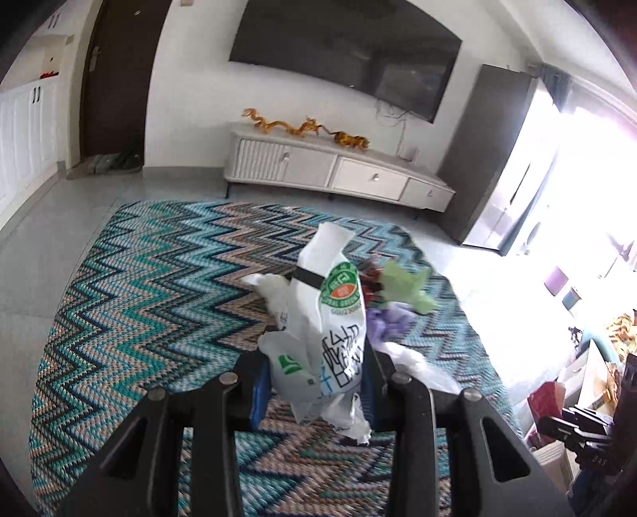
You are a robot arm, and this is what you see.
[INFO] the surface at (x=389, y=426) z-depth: 2.4 in
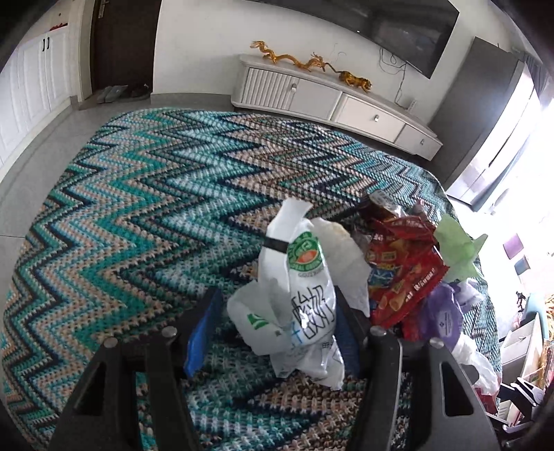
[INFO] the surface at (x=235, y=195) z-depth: 6.7 in
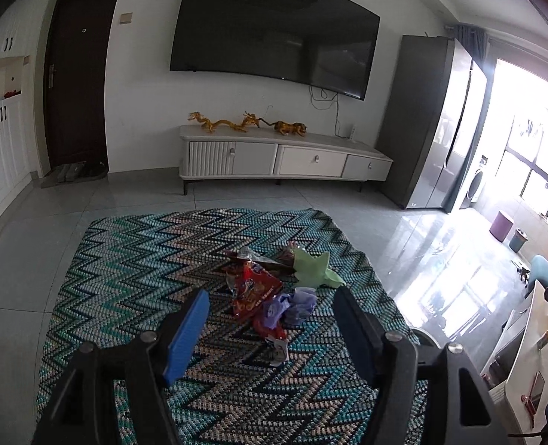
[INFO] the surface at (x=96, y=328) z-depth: 8.9 in
